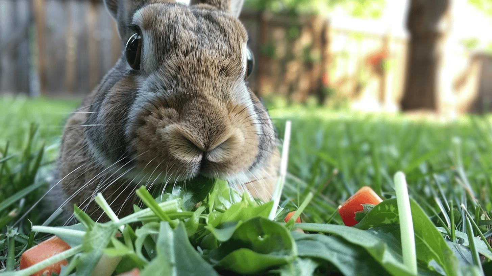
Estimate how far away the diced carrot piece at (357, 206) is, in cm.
17.8
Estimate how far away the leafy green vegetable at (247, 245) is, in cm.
13.0
